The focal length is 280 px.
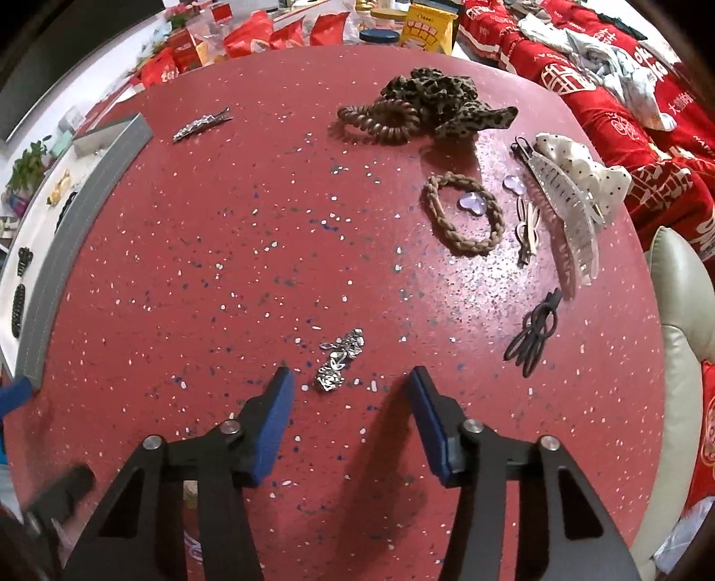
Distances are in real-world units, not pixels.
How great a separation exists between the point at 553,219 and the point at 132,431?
320mm

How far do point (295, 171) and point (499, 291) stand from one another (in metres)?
0.15

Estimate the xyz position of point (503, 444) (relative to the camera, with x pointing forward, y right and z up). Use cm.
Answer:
(6.5, 4.6, -4.1)

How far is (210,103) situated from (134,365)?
10.44 inches

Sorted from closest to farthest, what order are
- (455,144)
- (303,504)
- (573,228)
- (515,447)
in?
(515,447) < (303,504) < (573,228) < (455,144)

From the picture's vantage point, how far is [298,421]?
12.0 cm

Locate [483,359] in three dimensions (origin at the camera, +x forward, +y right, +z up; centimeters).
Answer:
(12.8, 6.9, -2.8)

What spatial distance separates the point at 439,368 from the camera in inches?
5.01

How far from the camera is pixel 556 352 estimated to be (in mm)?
127

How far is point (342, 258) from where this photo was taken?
0.476 feet

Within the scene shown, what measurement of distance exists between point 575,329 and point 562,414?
5.4 cm

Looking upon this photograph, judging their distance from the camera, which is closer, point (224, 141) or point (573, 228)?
point (573, 228)

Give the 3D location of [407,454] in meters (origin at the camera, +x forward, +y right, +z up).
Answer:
(0.115, 0.027, -0.071)

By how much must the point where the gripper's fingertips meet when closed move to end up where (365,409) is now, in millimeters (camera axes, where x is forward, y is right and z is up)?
(-7, 6, -12)

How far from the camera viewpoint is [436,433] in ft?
0.25

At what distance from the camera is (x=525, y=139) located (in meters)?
0.17

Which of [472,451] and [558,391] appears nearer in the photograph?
[472,451]

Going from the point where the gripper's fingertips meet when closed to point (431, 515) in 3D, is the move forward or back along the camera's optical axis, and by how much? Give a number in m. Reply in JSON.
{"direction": "back", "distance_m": 0.026}

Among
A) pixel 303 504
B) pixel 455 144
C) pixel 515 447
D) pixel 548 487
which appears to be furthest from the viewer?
pixel 455 144

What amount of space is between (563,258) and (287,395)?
190mm

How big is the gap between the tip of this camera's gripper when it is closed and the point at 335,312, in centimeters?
3.5

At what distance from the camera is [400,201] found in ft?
0.51

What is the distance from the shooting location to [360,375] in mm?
127

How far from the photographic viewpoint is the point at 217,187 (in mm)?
164

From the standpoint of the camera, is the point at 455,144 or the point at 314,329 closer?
the point at 314,329

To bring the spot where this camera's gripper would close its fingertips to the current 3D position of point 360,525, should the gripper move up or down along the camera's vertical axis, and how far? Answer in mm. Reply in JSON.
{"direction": "down", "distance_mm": 72}

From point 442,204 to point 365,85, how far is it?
0.539 ft
